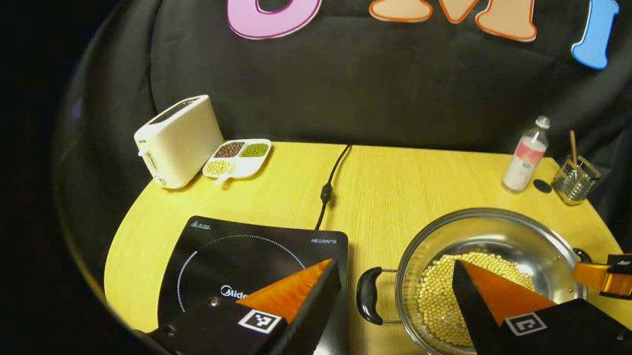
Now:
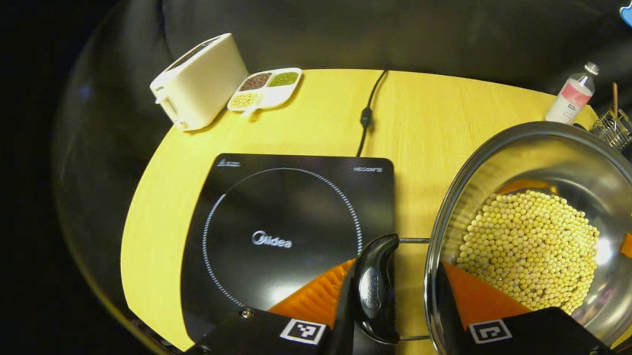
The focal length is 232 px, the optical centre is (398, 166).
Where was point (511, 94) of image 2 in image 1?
[468, 159]
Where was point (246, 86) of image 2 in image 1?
[220, 153]
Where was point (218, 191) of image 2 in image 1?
[190, 248]
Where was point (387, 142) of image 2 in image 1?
[346, 216]
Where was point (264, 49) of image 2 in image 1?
[239, 116]
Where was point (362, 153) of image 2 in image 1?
[320, 226]
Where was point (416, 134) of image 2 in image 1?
[373, 207]
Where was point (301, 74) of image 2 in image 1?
[270, 146]
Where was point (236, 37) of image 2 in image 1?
[213, 100]
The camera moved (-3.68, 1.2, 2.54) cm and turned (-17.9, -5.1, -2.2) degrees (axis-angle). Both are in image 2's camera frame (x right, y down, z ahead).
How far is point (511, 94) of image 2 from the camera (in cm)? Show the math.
Same point in image 1: (468, 159)
Lens distortion: too large to triangulate
Depth by eye ~ 48.1 cm
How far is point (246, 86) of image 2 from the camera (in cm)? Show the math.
Same point in image 1: (220, 153)
Lens distortion: too large to triangulate
Depth by eye ~ 42.7 cm
